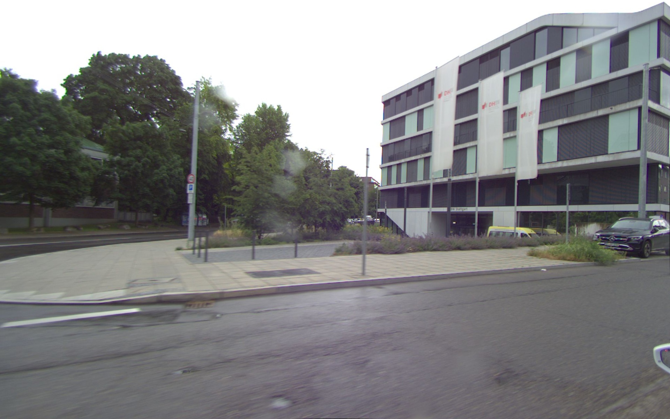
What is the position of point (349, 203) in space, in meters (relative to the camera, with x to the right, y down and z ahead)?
(0.90, -0.66, 26.64)

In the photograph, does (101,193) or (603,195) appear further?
(101,193)

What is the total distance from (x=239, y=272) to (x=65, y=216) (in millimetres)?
33388

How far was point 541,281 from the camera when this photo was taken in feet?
29.4

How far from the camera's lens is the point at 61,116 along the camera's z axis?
24755 mm

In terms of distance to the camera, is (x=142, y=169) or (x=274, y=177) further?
(x=142, y=169)

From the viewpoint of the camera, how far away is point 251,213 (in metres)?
19.4

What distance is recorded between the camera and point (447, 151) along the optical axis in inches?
568

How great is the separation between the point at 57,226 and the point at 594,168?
47.9 m

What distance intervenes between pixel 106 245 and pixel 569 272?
800 inches

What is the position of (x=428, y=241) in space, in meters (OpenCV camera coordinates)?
(3.96, 1.23, 14.94)

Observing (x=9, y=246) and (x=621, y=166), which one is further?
(x=621, y=166)

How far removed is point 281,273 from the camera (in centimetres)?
906

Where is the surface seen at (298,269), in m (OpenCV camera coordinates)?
(-1.12, 1.55, 9.71)

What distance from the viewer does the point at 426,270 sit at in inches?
390

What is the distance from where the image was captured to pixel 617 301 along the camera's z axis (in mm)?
6841

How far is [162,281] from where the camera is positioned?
7954mm

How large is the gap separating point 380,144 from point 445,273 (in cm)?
5127

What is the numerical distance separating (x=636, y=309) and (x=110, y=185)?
37241 mm

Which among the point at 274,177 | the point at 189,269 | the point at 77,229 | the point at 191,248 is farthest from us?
the point at 77,229

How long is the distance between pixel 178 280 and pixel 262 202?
1141 cm

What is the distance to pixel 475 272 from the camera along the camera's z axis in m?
9.59

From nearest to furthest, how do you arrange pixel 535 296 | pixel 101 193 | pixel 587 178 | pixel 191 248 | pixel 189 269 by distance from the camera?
pixel 535 296, pixel 189 269, pixel 191 248, pixel 587 178, pixel 101 193
